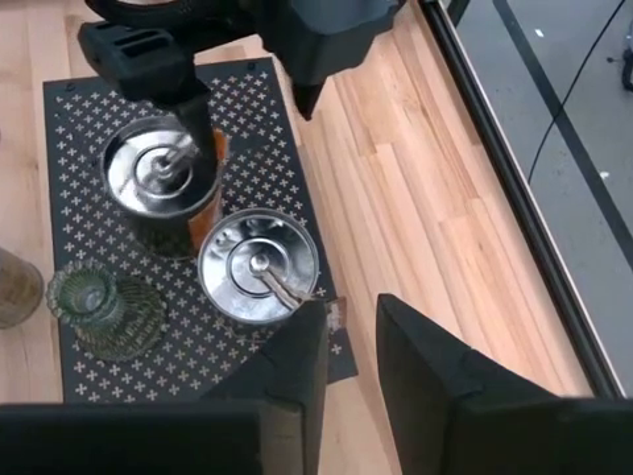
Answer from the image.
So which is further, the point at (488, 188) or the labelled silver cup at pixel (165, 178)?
the point at (488, 188)

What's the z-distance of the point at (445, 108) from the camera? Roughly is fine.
~62 centimetres

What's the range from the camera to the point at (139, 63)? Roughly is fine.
~19 centimetres

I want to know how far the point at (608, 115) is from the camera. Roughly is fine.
~187 centimetres

